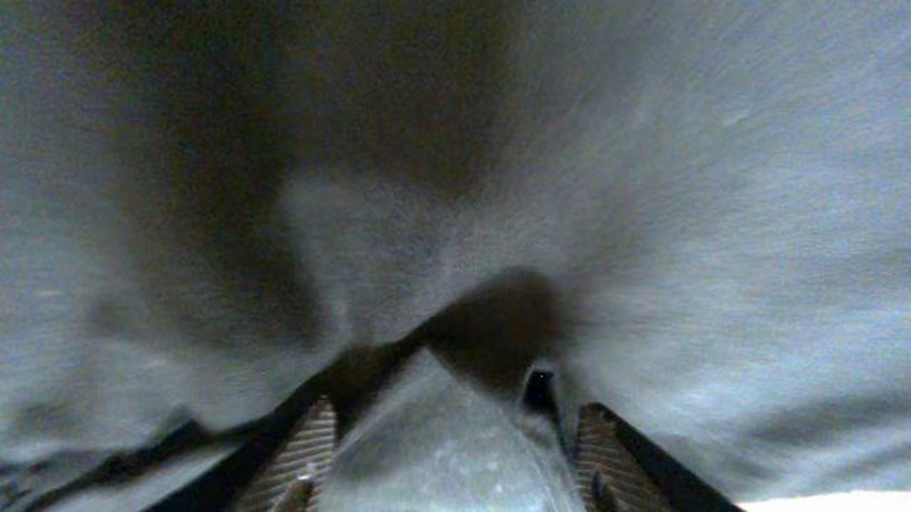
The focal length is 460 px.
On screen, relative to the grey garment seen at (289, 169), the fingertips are lower.
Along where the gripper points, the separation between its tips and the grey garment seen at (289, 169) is 0.4 inches.
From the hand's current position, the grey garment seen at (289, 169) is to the left.
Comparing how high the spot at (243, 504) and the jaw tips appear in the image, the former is lower.
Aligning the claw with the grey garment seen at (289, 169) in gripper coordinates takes 1.1 inches left and 2.0 inches up.
